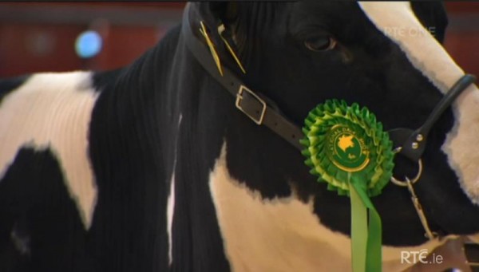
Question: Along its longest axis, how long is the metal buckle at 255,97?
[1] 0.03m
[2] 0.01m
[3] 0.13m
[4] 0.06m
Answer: [4] 0.06m

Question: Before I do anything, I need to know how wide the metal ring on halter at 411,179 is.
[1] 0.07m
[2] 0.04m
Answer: [2] 0.04m

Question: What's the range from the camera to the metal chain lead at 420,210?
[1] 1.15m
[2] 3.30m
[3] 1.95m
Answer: [3] 1.95m

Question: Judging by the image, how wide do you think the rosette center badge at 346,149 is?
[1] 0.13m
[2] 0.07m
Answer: [2] 0.07m

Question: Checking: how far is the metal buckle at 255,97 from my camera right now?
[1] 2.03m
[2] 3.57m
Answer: [1] 2.03m

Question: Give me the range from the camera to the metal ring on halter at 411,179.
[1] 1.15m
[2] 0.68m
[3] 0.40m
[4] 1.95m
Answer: [4] 1.95m

